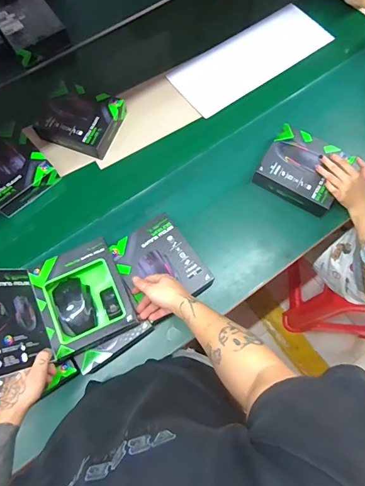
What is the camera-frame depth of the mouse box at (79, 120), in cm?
90.4
